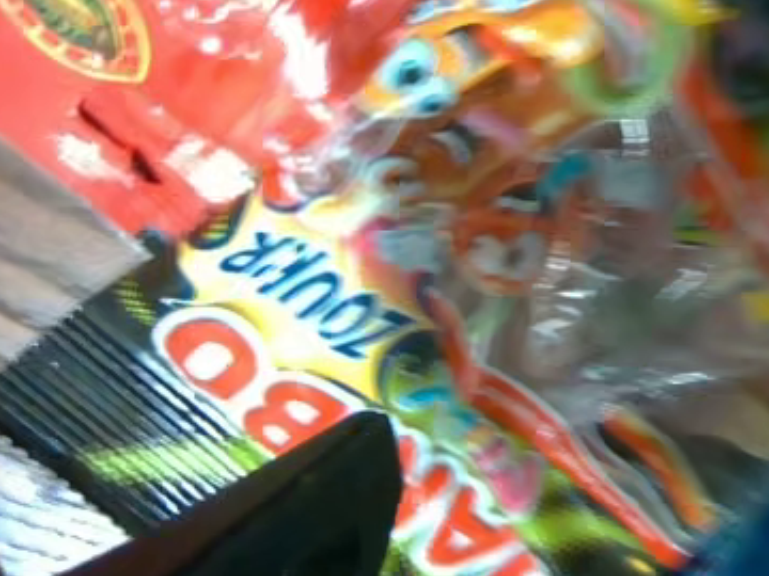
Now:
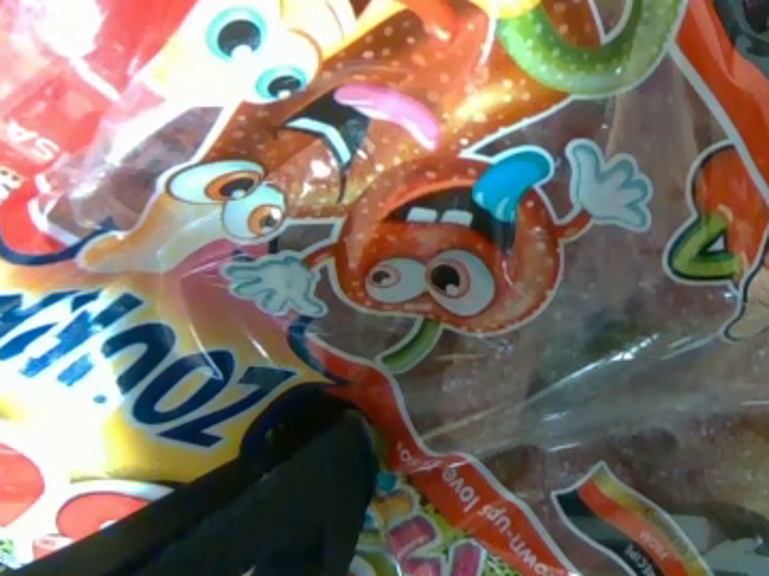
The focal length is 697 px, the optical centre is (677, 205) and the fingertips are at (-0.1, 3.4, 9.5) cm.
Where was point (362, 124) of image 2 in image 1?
[474, 138]
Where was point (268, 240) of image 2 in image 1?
[410, 217]
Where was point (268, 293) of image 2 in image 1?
[405, 256]
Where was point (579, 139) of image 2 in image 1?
[607, 150]
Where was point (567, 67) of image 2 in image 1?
[604, 99]
